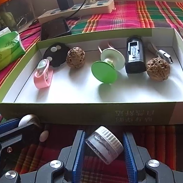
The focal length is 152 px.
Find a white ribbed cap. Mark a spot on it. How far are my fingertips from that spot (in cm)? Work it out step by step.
Where the fingertips would meet: pixel (103, 138), depth ≈ 12.9 cm
White ribbed cap: pixel (105, 147), depth ≈ 10.4 cm
Ahead = object depth − fingertip depth = 10.4 − 12.9 = -2.5 cm
Right of the fingertips ≈ 0.1 cm
Down from the fingertips ≈ 0.0 cm
Distance = √(ahead² + right² + down²) = √((-2.5)² + 0.1² + 0.0²) = 2.5 cm
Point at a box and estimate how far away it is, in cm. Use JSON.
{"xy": [94, 115], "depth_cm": 13.5}
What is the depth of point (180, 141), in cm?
12.3
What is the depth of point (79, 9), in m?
0.389
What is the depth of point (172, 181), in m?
0.061
